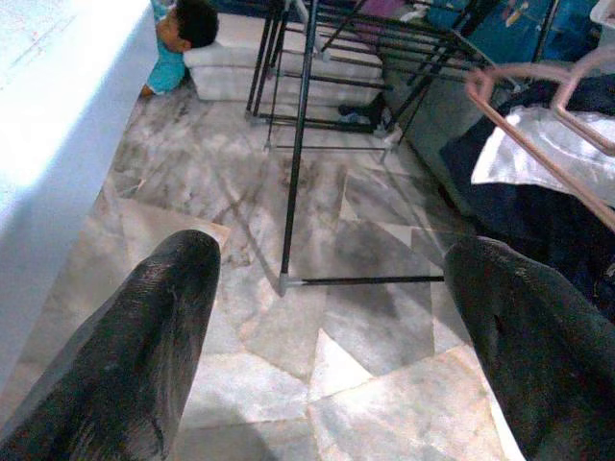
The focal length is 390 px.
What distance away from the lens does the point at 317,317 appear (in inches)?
34.64

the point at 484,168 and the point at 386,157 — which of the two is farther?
the point at 386,157

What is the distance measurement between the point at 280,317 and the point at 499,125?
585 mm

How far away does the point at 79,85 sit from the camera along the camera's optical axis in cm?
18.9

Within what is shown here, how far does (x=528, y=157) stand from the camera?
46.9 cm

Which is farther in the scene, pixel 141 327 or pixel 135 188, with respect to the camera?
pixel 135 188

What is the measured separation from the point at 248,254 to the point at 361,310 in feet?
0.990

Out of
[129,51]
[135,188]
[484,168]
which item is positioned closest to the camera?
[129,51]

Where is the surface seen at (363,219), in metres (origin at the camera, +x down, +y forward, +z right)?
(-0.030, 1.132, 0.153)

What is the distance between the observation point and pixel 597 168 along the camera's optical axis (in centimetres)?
42.4

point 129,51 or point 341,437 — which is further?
point 341,437

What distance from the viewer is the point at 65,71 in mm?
194

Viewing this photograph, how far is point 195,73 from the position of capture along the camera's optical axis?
4.261ft

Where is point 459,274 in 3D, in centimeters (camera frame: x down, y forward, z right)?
(1.1, 9.6, 3.7)

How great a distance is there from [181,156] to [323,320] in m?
0.644

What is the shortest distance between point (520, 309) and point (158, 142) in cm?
122.7

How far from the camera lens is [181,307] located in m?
0.071

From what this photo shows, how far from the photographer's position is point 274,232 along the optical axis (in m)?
1.019

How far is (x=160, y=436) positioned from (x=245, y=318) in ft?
2.607

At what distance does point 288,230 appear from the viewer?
0.836 metres

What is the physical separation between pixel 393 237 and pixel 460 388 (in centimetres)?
42.9

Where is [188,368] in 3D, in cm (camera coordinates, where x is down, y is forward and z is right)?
(2.8, 7.9, -2.4)

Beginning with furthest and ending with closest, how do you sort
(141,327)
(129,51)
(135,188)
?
(135,188) → (129,51) → (141,327)
